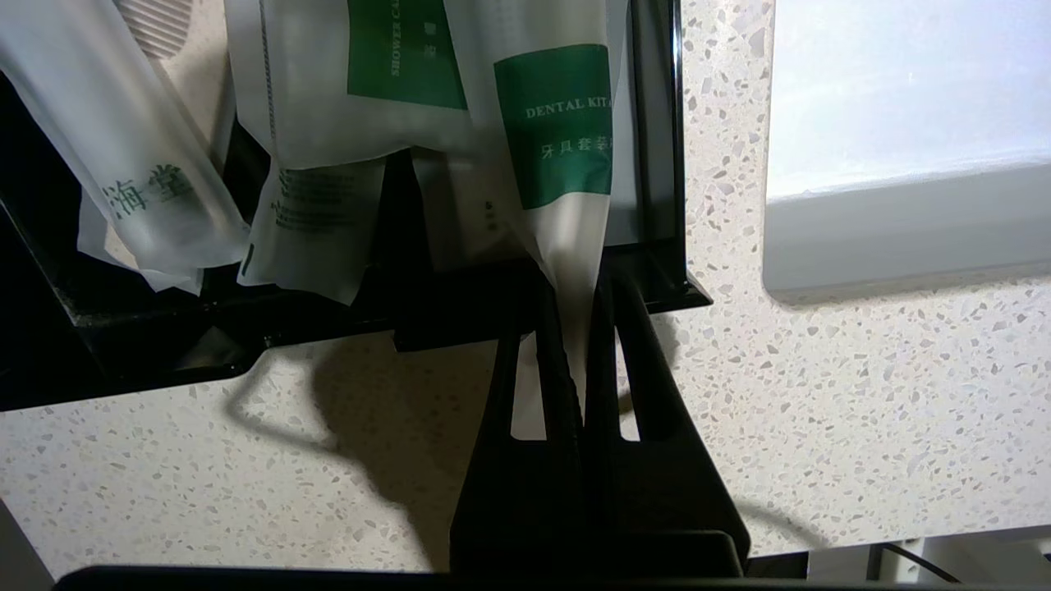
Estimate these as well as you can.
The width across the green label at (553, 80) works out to 2 centimetres.
